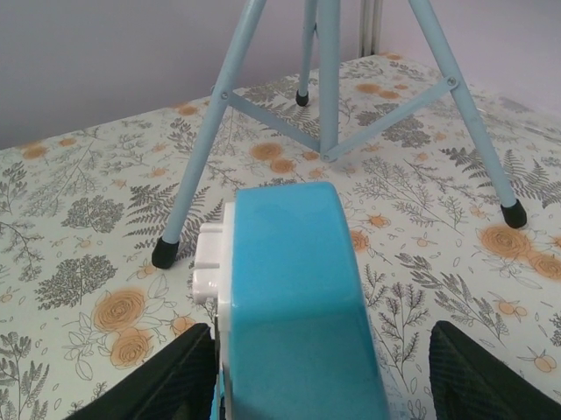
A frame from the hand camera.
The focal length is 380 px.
1. depth from camera for point column 39, row 305
I need it in centimeters. Number only.
32.5
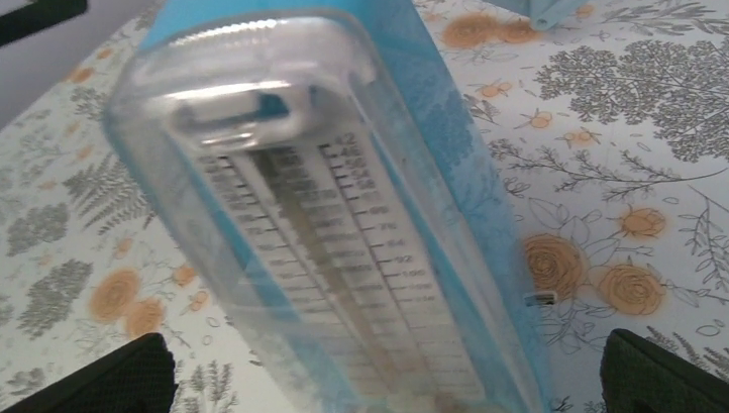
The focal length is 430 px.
2. depth from camera for point column 135, row 195
I need it in centimeters. Number only.
37.2
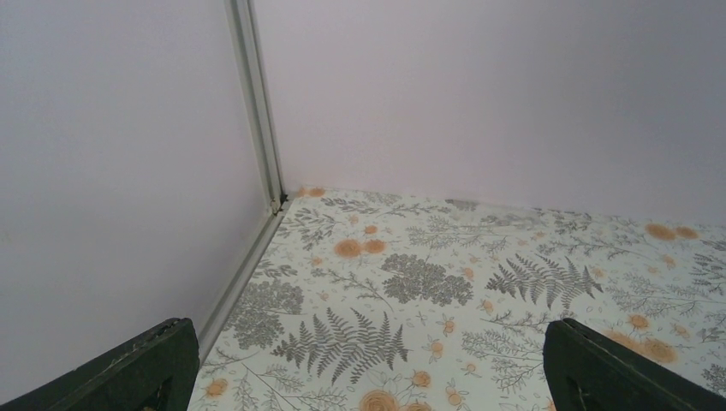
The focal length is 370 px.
3. depth from camera for point column 97, row 133
I need it in centimeters. Number only.
32.1
